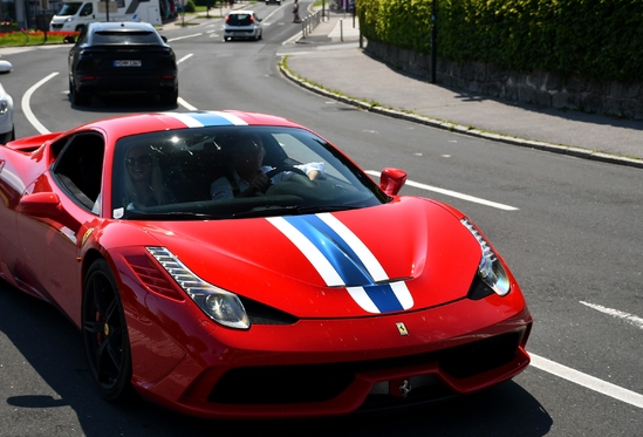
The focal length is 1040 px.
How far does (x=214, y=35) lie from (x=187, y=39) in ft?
17.3

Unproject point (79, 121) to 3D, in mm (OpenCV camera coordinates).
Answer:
(-4279, -1716, 18352)

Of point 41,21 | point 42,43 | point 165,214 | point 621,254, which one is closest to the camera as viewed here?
point 165,214

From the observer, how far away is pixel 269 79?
95.8ft

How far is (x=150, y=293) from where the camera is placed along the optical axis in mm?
4453

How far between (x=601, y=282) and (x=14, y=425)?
13.9ft

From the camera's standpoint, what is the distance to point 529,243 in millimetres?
8581

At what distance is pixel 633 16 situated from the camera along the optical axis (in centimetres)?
1683

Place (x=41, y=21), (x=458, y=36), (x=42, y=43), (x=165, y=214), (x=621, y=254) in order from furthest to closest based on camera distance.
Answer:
1. (x=41, y=21)
2. (x=42, y=43)
3. (x=458, y=36)
4. (x=621, y=254)
5. (x=165, y=214)

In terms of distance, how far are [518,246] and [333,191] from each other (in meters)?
3.27

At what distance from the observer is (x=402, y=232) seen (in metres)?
5.08

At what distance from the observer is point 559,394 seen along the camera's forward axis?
16.4 feet

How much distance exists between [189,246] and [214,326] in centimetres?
58

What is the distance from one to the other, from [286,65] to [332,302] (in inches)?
1125

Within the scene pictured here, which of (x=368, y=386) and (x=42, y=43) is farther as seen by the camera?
(x=42, y=43)

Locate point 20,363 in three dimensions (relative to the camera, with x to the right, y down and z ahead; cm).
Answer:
(-162, 78, 557)

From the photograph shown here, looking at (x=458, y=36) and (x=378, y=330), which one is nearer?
(x=378, y=330)

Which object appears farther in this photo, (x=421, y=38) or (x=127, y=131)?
(x=421, y=38)

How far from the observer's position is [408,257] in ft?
15.7

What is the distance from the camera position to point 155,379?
4.45 meters

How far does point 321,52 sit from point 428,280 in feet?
115

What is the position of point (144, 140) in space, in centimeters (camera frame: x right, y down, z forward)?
(-95, -42, 561)

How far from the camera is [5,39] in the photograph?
5412 cm
